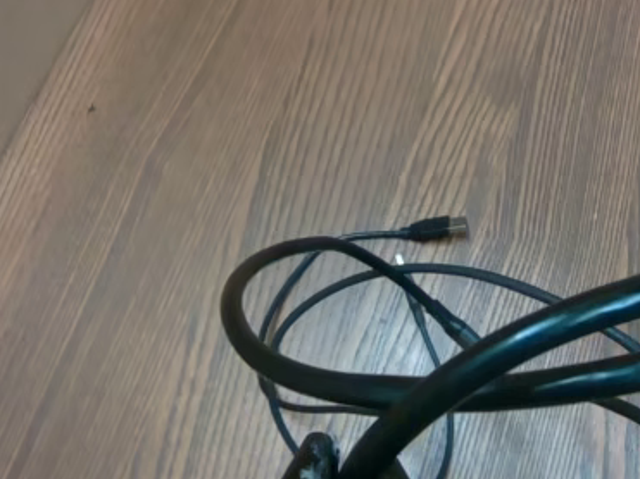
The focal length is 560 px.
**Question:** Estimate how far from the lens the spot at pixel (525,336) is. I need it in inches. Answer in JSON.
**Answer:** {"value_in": 2.8}

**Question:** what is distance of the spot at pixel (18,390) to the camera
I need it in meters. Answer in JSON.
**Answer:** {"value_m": 0.440}

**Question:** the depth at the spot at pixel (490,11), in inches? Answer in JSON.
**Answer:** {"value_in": 18.3}

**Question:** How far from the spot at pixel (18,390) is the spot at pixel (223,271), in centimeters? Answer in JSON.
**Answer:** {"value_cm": 18.4}

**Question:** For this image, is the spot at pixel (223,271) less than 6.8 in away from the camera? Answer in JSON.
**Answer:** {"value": false}

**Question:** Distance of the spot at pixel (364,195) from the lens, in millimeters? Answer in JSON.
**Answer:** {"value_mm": 428}

